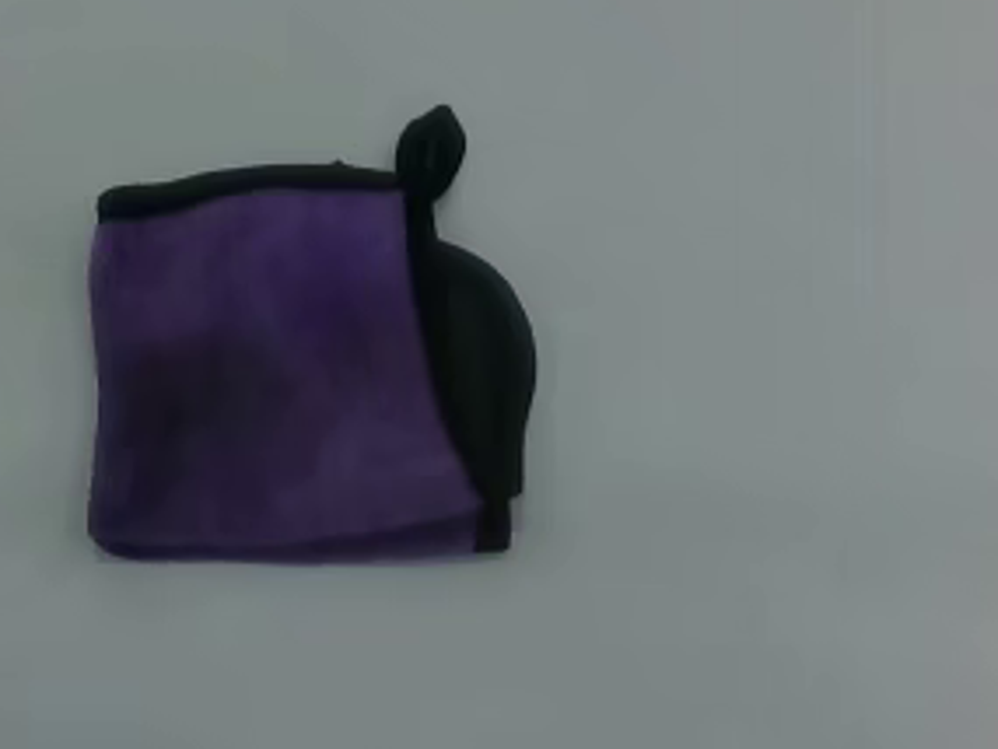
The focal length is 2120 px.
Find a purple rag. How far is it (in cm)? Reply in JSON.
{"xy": [309, 362], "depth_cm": 57.9}
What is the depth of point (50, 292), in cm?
60.8
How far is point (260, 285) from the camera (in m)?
0.591
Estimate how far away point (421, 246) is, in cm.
59.3
